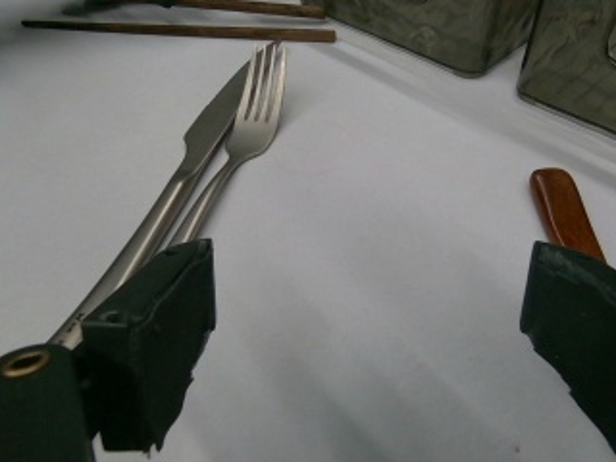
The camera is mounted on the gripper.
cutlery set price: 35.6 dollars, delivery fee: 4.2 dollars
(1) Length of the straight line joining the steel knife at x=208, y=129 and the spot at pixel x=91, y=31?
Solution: Straight line: 7.2 in.
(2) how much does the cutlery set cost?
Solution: 35.6 dollars
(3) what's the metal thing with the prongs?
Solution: a fork
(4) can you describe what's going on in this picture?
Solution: a dark gripper is open over a white surface with some eating utensils lying around. there's metal cutlery on the left, thin brown sticks towards the back and a reddish-brown handle on the right. some see-through grey containers stand at the back.
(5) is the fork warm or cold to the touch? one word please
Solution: unknown
